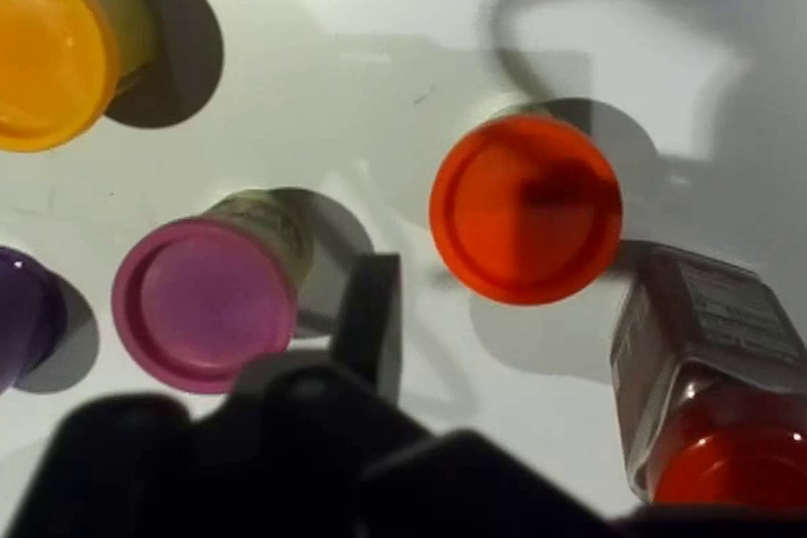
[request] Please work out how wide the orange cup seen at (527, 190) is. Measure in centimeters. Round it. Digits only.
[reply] 5
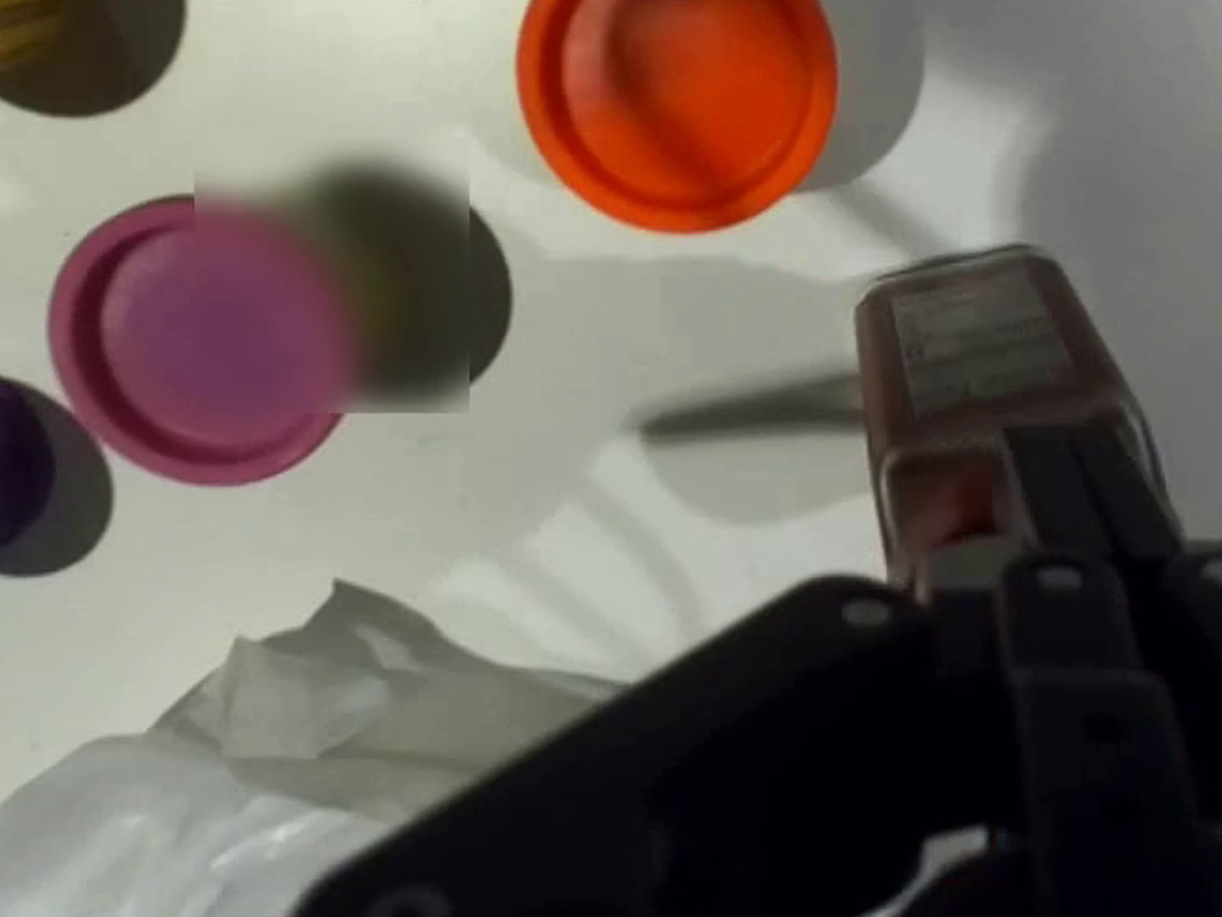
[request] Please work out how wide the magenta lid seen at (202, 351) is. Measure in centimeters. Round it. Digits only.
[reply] 5
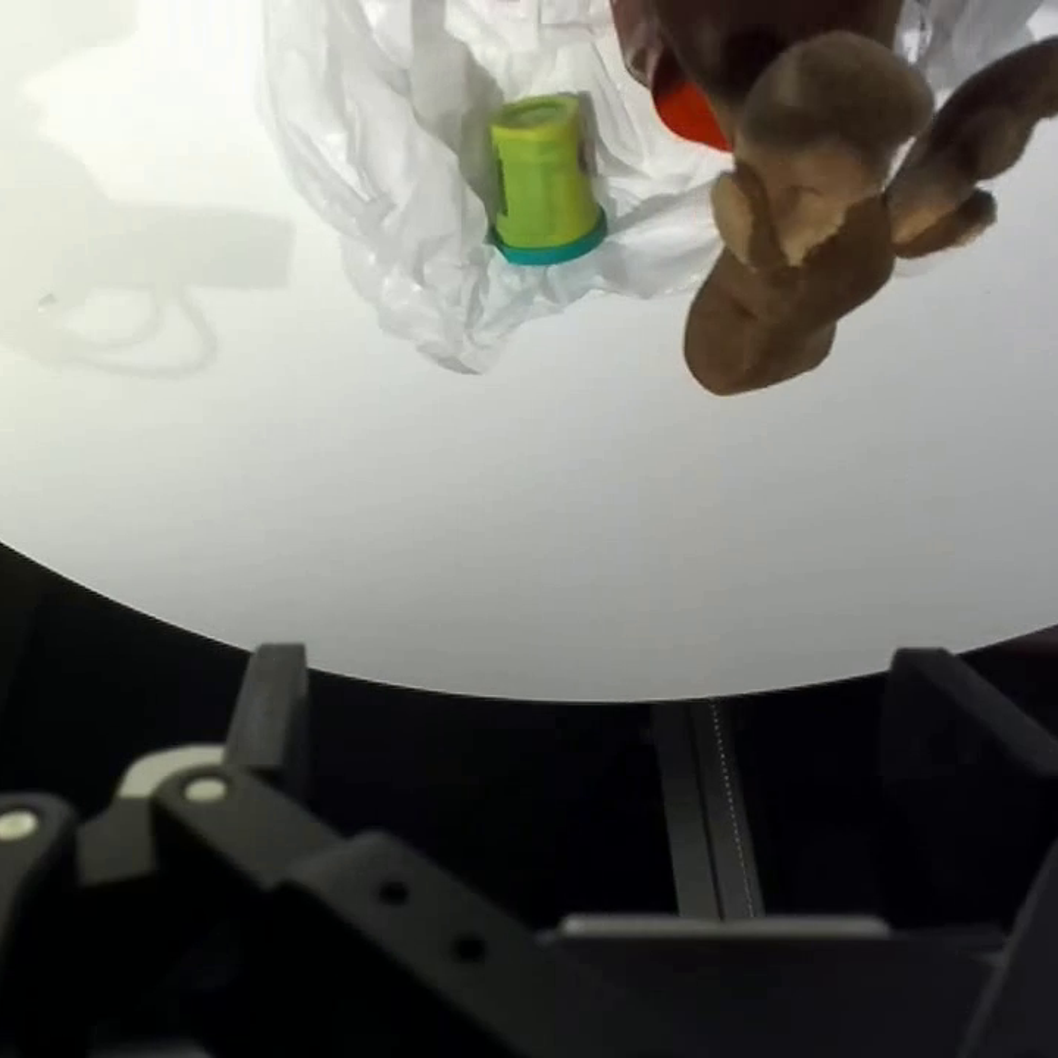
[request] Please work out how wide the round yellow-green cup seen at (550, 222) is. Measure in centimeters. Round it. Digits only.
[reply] 4
